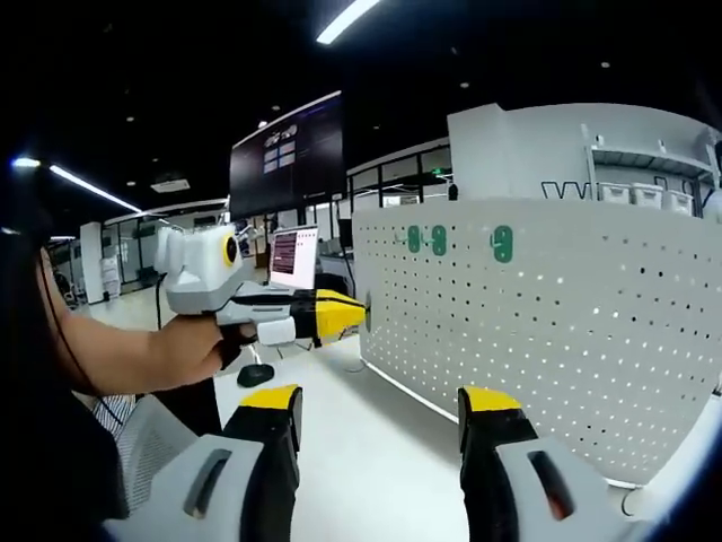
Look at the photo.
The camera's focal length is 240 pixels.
I want to know how far the spot at pixel <414, 197> is from the camera. (Unit: millimeters) About 4196 millimeters
How far off is the dark wall screen at <288, 153> from whoever took this picture (millimeters)? About 668 millimeters
Judge whether the lit monitor at <293, 258> lies more than 1400 millimeters away from the camera. Reply YES or NO. NO
Range to the spot at pixel <465, 84> (millimeters)? About 1787 millimeters
At what distance from the camera does the mounted hooks at <439, 239> appear (millimeters)? About 342 millimeters
What's the z-distance of the spot at pixel <319, 396> from the camera (millimeters)? About 456 millimeters
